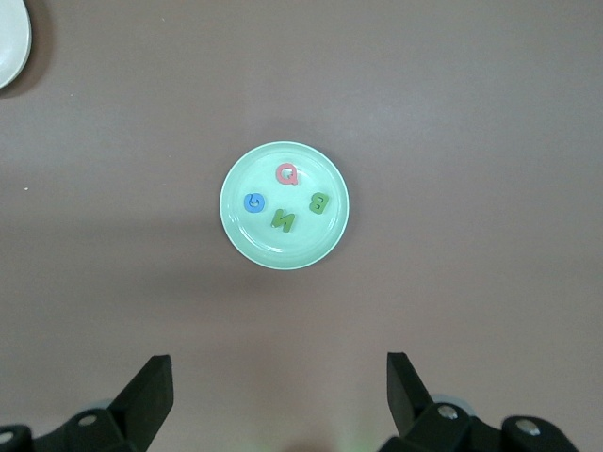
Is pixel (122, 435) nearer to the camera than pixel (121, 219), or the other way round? Pixel (122, 435), by the look of it.
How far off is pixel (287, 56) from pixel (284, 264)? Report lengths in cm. ~32 cm
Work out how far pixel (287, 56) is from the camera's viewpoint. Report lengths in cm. The depth is 55 cm.
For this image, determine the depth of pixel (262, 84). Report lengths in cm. Somewhere near 55 cm.
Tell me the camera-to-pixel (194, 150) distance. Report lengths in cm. About 57 cm from the camera.
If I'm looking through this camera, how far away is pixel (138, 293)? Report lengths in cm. 62 cm or so.
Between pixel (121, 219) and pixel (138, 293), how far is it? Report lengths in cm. My estimate is 13 cm.
